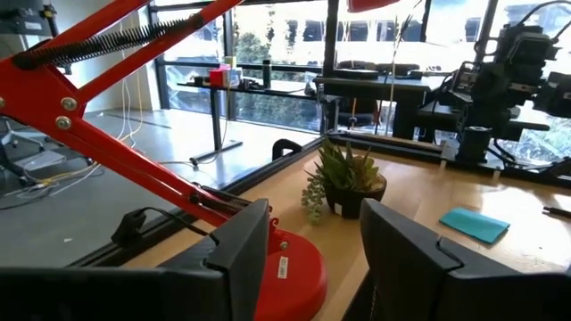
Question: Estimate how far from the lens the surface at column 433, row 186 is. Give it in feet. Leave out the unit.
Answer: 1.8

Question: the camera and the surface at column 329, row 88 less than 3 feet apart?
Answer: no

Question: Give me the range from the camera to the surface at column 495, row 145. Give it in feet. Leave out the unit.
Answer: 2.2

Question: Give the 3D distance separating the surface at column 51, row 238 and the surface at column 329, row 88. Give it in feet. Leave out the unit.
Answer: 6.2

